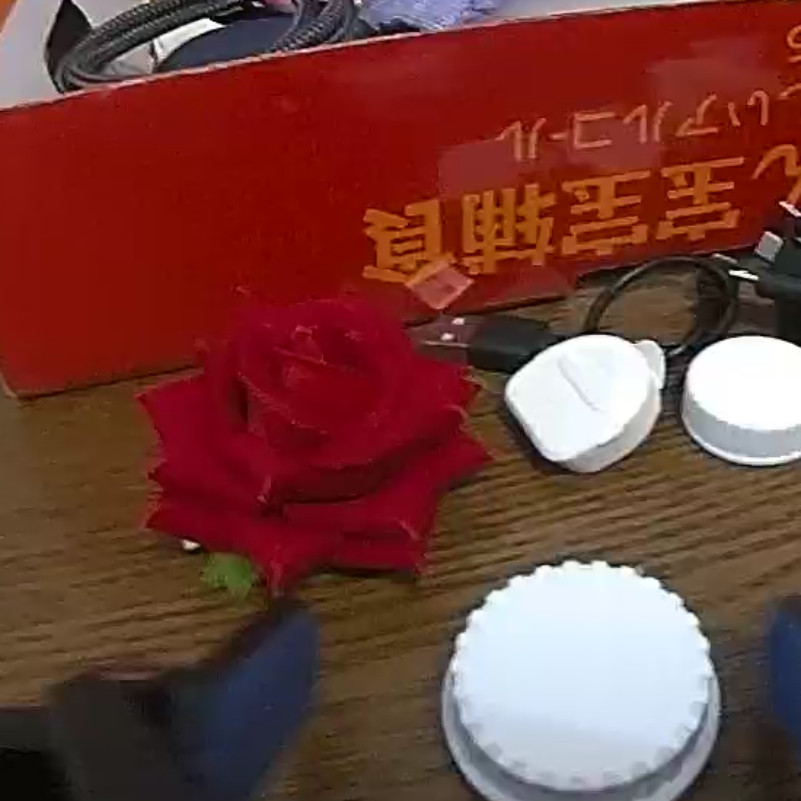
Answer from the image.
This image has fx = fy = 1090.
1. Looking at the picture, is the red cardboard box located at [554, 162] down or up from the white ridged lid? Just say which.
up
2. For the red cardboard box located at [554, 162] to reach the white plug, which vertical direction in the image does it need to move?
down
3. Check this for me: is the white plug narrower than 2 cm? (Y/N)
N
4. Taking the white ridged lid as the reference, is the red cardboard box located at [554, 162] closer or farther from the camera's point of view?
farther
